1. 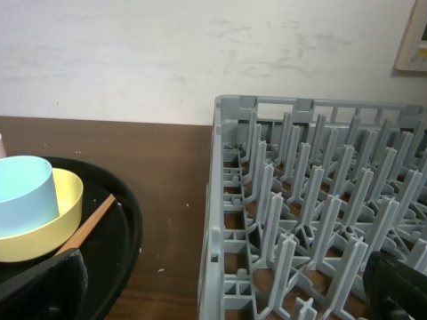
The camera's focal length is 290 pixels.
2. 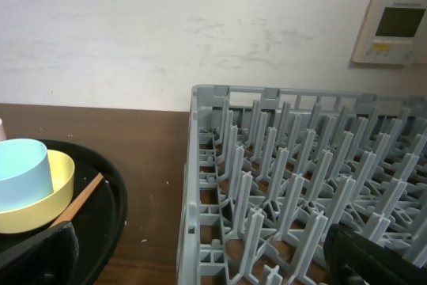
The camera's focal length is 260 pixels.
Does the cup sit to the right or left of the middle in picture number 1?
Left
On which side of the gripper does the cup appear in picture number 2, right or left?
Left
